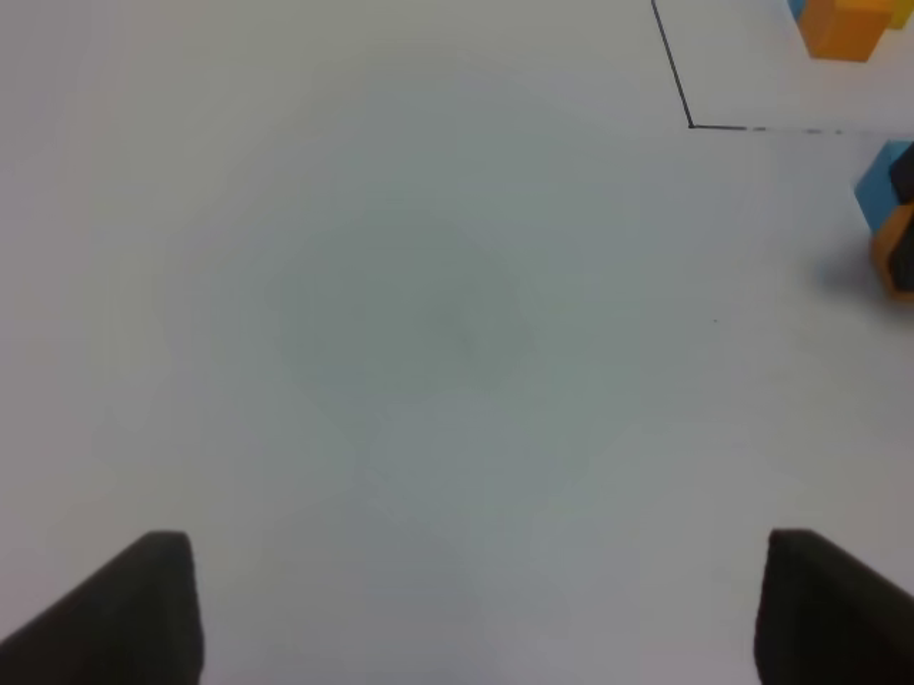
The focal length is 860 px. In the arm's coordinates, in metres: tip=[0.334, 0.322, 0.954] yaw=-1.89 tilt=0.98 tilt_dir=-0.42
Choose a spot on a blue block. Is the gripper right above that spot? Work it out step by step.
Blue block: at (877, 199)
Going straight down, the gripper lands: below the image
Offset right in the image: about 0.258 m
Offset up in the image: about 0.286 m
Image right, in the arm's axes = (cos(yaw), sin(yaw)) = (cos(-1.89), sin(-1.89)) = (-0.314, -0.949)
Image up, in the arm's axes = (-sin(yaw), cos(yaw)) = (0.949, -0.314)
Move = offset right * image right + offset up * image up = 0.258 * (-0.314, -0.949) + 0.286 * (0.949, -0.314) = (0.190, -0.335) m
New position = tip + move = (0.334, 0.322) + (0.190, -0.335) = (0.524, -0.013) m
Distance to move = sqrt(0.190^2 + (-0.335)^2) = 0.385 m
Lined up (within 0.02 m)? 0.385 >= 0.02, so no
